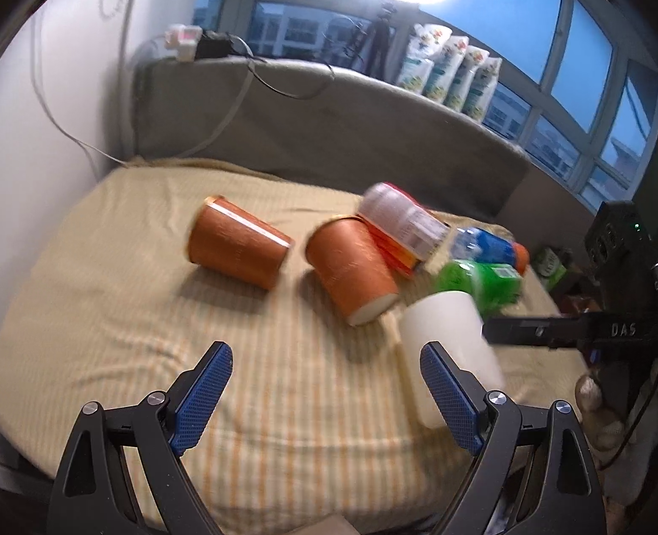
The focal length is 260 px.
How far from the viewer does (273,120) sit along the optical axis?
381 millimetres

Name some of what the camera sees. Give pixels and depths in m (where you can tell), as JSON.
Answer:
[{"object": "grey headboard", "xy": [331, 126], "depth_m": 0.398}, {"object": "white cup", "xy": [448, 347]}]

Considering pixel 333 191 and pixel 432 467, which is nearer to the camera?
pixel 432 467

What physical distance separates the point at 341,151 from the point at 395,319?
316 millimetres

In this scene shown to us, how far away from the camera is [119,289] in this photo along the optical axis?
0.19 metres

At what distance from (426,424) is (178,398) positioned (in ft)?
0.58

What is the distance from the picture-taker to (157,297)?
0.20 meters

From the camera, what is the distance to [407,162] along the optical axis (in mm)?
452

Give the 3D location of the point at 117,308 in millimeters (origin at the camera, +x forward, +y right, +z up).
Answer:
(178, -194, -37)

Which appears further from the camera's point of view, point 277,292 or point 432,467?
point 277,292

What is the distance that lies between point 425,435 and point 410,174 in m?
0.44

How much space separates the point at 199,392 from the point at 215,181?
353 mm

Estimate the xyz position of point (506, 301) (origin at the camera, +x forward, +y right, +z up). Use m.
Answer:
(0.263, 0.217, -0.040)

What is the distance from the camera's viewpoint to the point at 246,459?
132 mm

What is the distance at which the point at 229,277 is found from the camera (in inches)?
9.53

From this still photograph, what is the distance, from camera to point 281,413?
0.538ft

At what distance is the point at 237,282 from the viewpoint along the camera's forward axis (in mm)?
240

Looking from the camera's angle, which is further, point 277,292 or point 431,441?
point 277,292
